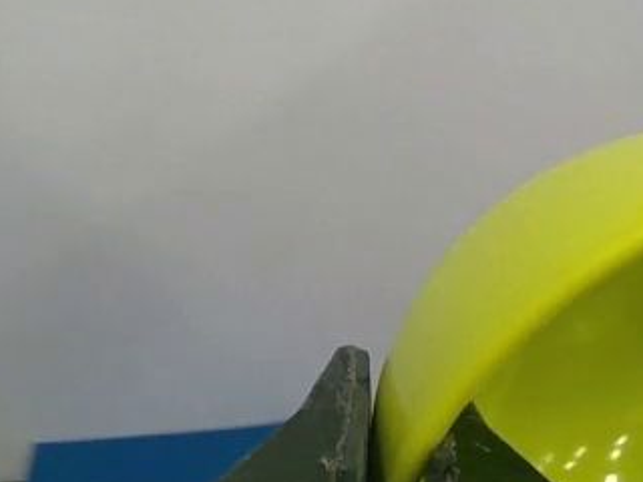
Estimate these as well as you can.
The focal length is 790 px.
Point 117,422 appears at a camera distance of 83cm.
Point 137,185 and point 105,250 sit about 7cm from each other.
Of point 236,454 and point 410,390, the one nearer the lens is point 410,390.
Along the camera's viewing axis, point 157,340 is 77cm out.
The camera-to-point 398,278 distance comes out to 77cm.
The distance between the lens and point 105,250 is 71cm.
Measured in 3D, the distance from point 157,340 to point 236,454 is 15cm.
